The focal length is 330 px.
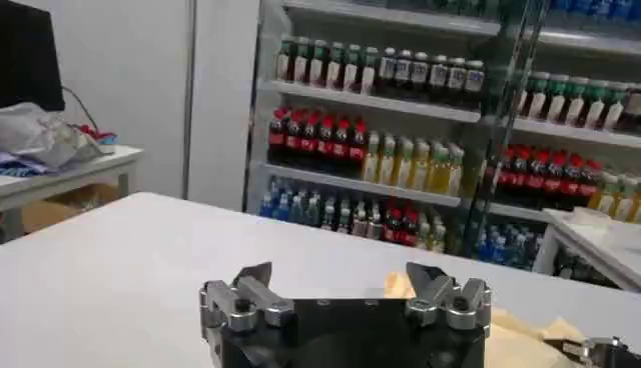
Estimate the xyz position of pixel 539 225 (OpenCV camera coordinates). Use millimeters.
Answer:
(1007, 172, 1515)

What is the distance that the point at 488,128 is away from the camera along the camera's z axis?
1.257 m

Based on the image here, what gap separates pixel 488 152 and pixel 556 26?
0.599 m

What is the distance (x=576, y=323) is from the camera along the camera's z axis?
1.719 feet

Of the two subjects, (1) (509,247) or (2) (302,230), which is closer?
(2) (302,230)

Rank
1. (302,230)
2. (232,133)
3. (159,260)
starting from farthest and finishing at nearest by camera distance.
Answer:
(232,133)
(302,230)
(159,260)

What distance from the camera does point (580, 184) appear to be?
1.354m

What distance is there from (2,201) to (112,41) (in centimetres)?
170.3

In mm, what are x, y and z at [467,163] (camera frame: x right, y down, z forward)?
(615, -105, 1391)

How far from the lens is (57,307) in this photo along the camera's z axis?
15.51 inches

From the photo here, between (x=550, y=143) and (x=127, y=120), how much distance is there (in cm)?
242.8

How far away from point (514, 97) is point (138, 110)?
6.843ft

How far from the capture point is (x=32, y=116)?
2.847 feet

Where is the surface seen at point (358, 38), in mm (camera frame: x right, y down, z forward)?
(180, -737, 1619)

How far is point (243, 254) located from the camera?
0.579m

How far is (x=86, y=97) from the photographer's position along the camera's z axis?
2.130 m

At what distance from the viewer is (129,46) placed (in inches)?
79.28

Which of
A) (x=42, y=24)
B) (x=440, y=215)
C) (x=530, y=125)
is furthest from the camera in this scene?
(x=440, y=215)

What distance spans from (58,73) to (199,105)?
3.043ft

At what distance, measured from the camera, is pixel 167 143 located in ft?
6.971

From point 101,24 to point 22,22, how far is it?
1210 millimetres

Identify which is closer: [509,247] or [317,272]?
[317,272]

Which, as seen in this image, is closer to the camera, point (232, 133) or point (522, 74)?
point (522, 74)
